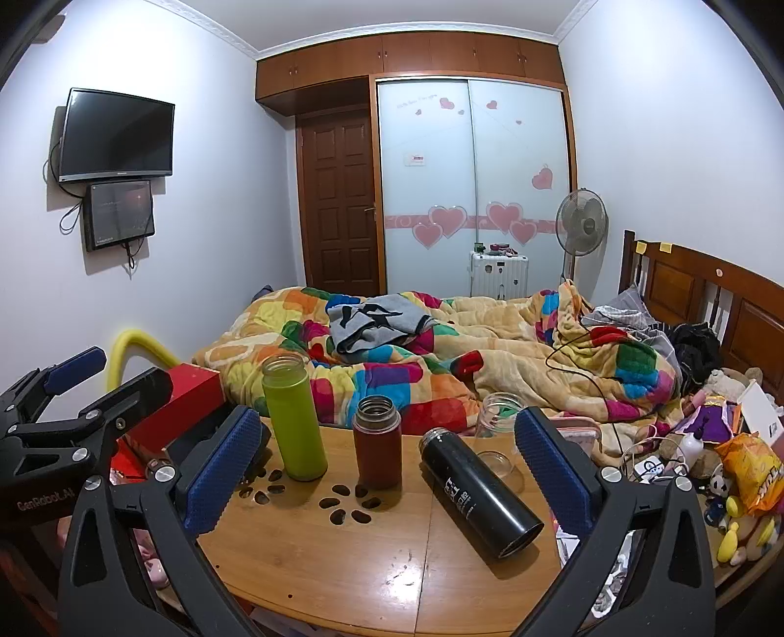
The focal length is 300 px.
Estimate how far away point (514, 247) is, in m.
2.128
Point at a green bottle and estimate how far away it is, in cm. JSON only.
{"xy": [284, 377], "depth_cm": 34.1}
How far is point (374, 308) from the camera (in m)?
1.076
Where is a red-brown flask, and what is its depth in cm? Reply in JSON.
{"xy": [377, 419], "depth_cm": 34.0}
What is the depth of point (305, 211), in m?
2.890
